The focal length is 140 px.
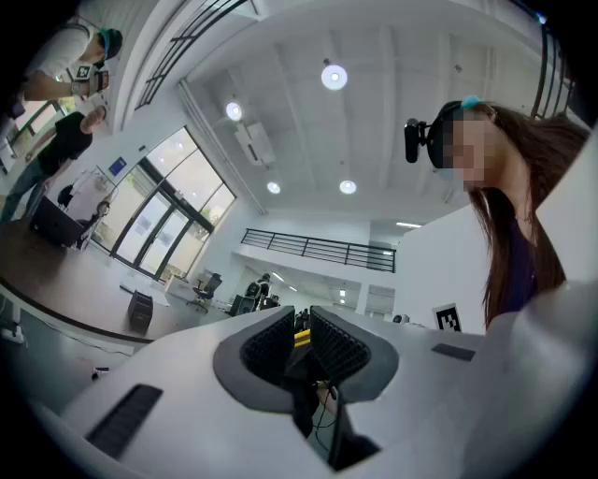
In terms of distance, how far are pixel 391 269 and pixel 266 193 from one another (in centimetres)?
623.9

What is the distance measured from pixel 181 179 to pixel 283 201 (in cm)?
437.3

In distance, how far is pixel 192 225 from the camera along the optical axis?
417.3cm

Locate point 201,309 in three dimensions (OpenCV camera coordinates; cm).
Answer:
(-284.9, 203.6, 333.8)

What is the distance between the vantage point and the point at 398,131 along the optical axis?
9.869 feet

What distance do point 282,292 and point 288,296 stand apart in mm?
429

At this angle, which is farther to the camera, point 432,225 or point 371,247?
point 371,247

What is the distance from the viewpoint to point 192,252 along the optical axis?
4224 mm

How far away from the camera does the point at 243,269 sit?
20.464ft

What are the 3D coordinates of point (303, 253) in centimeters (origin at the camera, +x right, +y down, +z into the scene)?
(9.8, 50.4, 488.0)

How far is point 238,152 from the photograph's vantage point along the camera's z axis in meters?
4.740

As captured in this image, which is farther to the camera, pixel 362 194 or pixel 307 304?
pixel 307 304

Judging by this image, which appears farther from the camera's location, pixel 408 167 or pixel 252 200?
pixel 252 200

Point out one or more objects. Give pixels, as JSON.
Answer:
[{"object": "box", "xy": [141, 311]}]

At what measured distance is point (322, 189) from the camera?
5.752 meters

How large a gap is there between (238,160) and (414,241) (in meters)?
6.234

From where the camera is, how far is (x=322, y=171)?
5.075 meters

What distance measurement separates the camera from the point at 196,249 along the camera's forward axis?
4384 millimetres
